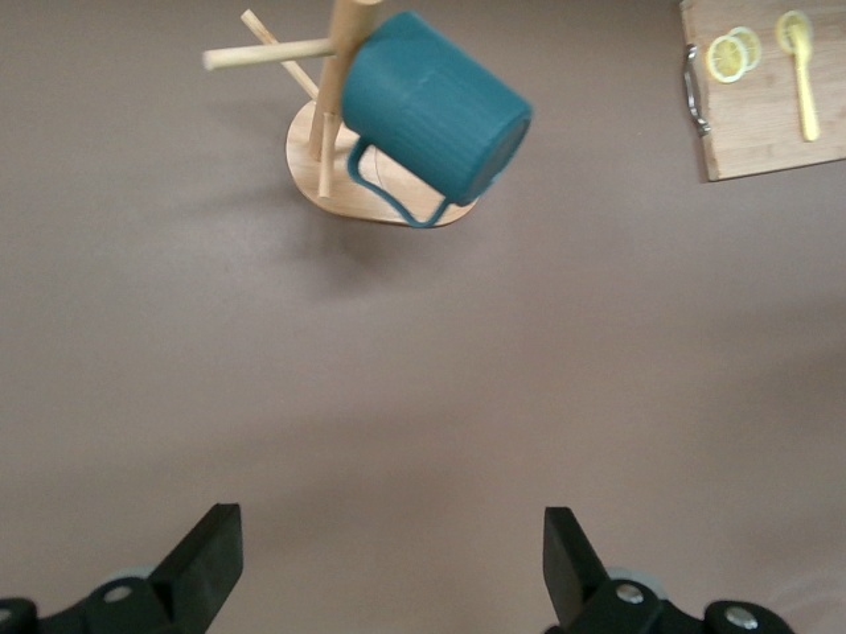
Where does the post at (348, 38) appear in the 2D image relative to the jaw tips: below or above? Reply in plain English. The post at (348, 38) appears above the jaw tips in the 2D image.
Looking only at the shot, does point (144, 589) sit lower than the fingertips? Yes.
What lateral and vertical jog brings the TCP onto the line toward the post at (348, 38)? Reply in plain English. The move is 1.4 inches to the left and 8.4 inches up.
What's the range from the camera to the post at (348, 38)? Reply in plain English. Roughly 11.5 inches.
